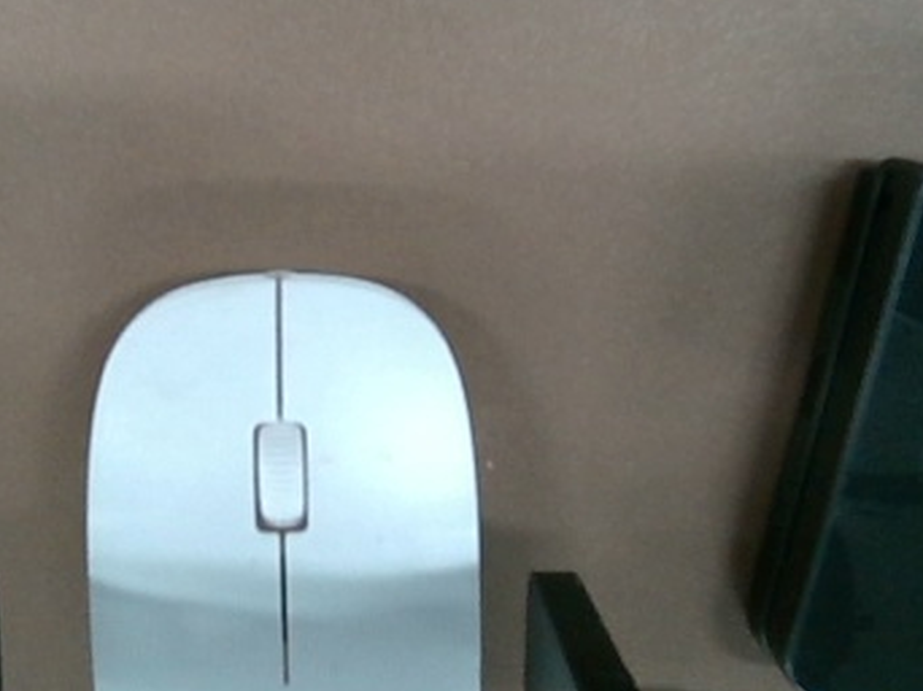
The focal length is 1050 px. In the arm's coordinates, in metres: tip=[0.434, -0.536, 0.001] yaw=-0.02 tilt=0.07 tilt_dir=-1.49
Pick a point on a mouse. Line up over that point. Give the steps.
Mouse: at (284, 584)
Going straight down, the gripper lands at: (261, 652)
Error right in the image ≈ 0.005 m
Error up in the image ≈ 0.018 m
Image right, in the arm's axes = (cos(yaw), sin(yaw)) = (cos(-0.02), sin(-0.02)) = (1.000, -0.020)
Image up, in the arm's axes = (-sin(yaw), cos(yaw)) = (0.020, 1.000)
Move = error right · image right + error up · image up = 0.005 · (1.000, -0.020) + 0.018 · (0.020, 1.000) = (0.005, 0.018) m
Target = tip + move = (0.434, -0.536) + (0.005, 0.018) = (0.439, -0.518) m
Distance to move = √(0.005² + 0.018²) = 0.019 m
Lined up before the move (within 0.02 m)? 0.019 < 0.02, so yes
